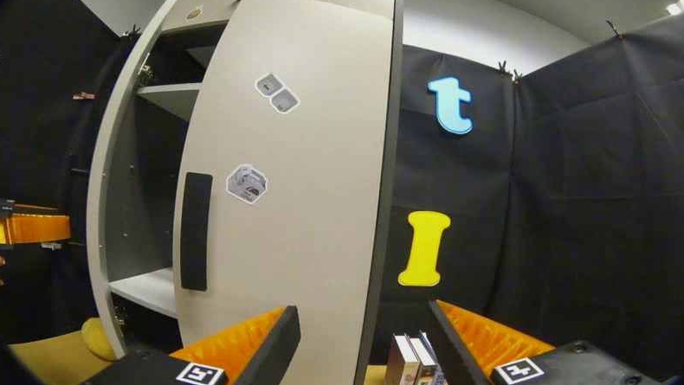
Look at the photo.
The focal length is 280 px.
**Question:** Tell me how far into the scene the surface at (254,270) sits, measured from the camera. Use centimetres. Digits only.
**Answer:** 32.3

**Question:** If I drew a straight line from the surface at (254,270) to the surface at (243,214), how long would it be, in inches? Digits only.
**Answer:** 3.2

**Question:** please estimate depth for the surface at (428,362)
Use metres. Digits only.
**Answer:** 0.449

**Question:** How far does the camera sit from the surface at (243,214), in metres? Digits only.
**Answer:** 0.326

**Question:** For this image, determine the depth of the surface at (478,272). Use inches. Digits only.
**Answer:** 37.0

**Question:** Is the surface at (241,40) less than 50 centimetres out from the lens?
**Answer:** yes

